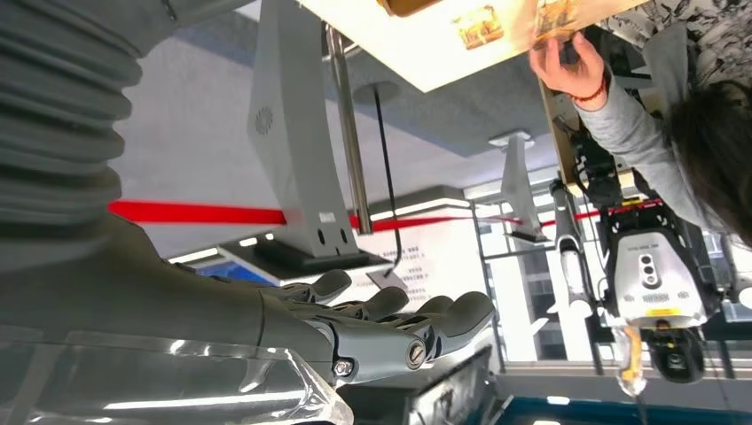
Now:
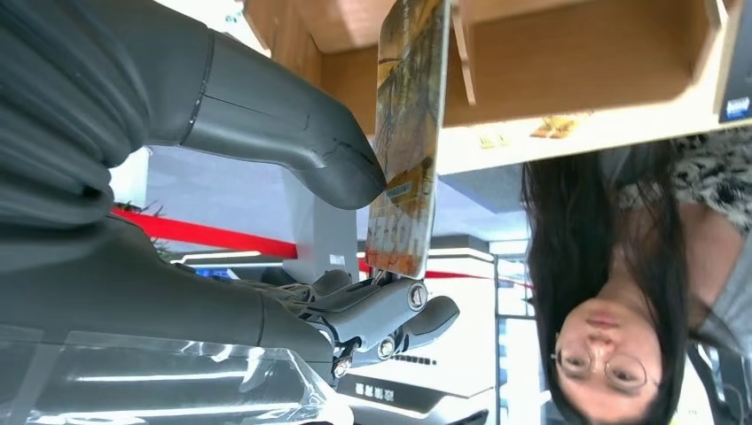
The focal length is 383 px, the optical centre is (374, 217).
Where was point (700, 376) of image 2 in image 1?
[683, 261]
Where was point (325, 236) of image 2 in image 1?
[310, 194]
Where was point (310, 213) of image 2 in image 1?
[291, 175]
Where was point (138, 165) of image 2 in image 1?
hidden
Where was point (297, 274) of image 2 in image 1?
[290, 240]
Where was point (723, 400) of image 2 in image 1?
[704, 280]
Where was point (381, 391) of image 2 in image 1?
hidden
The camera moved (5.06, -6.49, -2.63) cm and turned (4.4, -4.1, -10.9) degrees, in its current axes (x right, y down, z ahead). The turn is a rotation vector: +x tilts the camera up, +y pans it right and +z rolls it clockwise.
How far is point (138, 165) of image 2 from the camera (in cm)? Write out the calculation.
Match in image 1: hidden, so can't triangulate
Depth ≈ 259.3 cm
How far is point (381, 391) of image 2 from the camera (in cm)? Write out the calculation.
Match in image 1: hidden, so can't triangulate
Depth ≈ 493.4 cm
